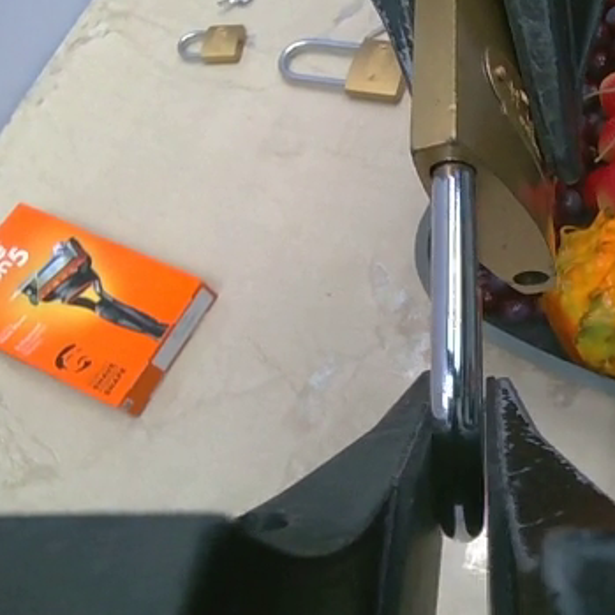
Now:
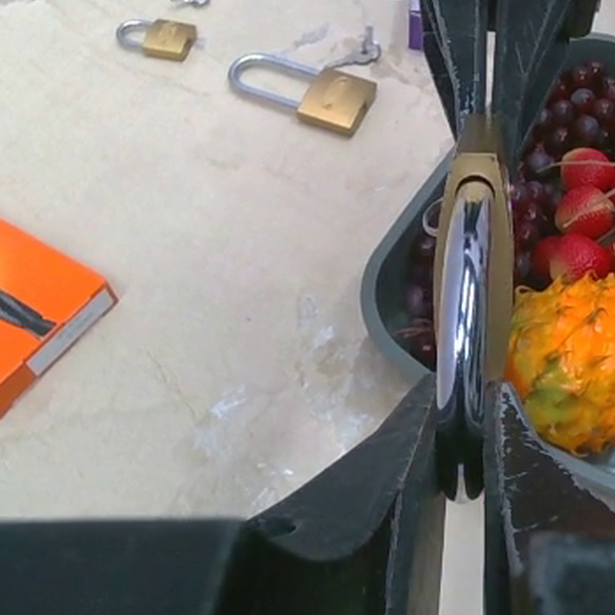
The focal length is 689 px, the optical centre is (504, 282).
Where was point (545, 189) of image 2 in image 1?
[589, 120]
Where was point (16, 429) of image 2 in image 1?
[156, 417]
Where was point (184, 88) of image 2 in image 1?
[243, 88]
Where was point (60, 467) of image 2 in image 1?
[195, 446]
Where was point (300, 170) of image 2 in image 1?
[356, 145]
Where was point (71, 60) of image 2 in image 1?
[145, 83]
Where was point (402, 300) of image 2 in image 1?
hidden
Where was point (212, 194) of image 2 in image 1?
[281, 184]
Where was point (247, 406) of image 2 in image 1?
[338, 373]
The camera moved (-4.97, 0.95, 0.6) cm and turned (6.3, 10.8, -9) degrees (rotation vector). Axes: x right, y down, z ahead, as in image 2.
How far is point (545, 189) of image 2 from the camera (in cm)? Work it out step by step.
Match in image 1: (589, 120)
Lens distortion: small
With the camera's turn undone = (589, 120) rotated by (-6.3, -10.8, 9) degrees = (476, 204)
Disparity in x = 476 - 545 = -69 px
Pixels from centre = 476 - 504 = -28 px
Depth = (focal length × move right - pixels from centre × move ahead) / disparity = (689 × (-4.97) - (-28) × 0.6) / (-69) = (-3424.33 - (-16.8)) / (-69) = -3407.53 / (-69) = 49.4 cm
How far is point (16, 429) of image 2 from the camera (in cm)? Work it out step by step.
Match in image 1: (156, 417)
Lens distortion: too large to triangulate
Estimated depth ≈ 38.4 cm
